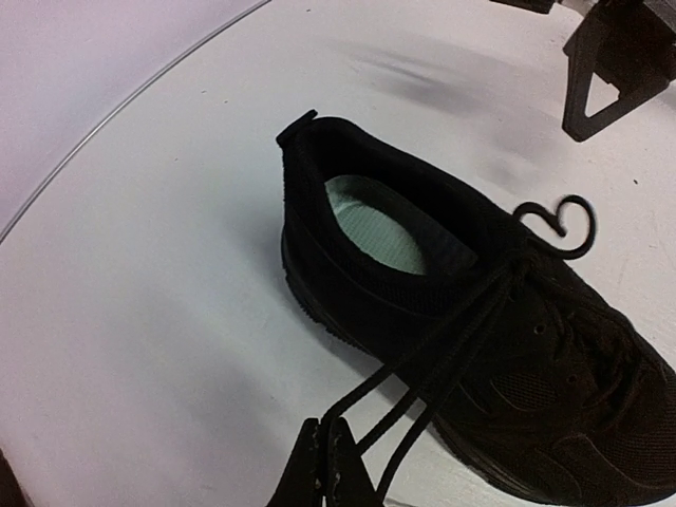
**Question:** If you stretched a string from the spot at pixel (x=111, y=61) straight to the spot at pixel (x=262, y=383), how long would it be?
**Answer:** ~17.3 inches

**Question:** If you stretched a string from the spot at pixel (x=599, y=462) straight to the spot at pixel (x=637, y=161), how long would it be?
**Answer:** ~11.0 inches

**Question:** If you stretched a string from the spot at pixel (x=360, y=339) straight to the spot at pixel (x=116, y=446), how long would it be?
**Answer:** ~7.4 inches

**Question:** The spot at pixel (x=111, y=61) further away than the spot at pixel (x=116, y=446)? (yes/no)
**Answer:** yes

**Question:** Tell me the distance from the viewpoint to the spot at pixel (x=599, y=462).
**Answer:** ~4.2 inches

